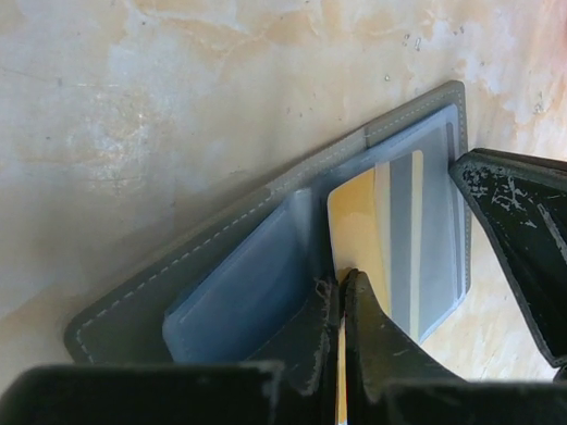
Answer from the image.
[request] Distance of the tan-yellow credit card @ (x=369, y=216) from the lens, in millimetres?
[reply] 153
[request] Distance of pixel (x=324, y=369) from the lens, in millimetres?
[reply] 76
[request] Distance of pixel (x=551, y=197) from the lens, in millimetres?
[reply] 147
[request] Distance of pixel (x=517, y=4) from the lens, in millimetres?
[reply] 194
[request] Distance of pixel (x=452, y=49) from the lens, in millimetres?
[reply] 171
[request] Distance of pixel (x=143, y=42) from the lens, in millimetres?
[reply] 102
